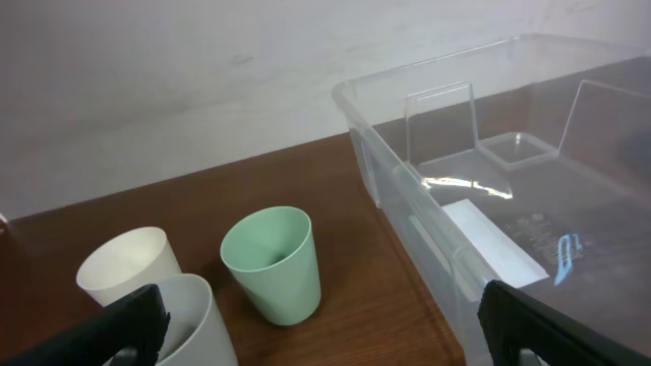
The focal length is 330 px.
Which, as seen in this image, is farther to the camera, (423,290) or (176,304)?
(423,290)

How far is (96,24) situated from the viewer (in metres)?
0.497

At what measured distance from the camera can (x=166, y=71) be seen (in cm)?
53.9

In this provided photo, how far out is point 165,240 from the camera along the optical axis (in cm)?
29.8

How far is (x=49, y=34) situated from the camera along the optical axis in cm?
49.5

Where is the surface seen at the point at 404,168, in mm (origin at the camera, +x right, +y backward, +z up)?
(50, -211, 10)

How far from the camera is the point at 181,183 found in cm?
60.1

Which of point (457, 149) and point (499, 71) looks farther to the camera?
point (457, 149)

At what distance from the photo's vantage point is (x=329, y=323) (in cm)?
28.6

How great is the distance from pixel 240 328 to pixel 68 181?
52.1 centimetres

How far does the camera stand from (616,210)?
1.051 ft

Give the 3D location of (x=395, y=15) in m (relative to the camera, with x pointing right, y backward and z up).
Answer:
(0.114, -0.546, 0.280)

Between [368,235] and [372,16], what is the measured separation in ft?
1.234

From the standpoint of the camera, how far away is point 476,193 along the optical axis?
388 millimetres

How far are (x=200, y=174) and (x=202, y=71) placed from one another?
185 mm

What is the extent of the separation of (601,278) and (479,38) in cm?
46.5

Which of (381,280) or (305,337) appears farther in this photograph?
(381,280)
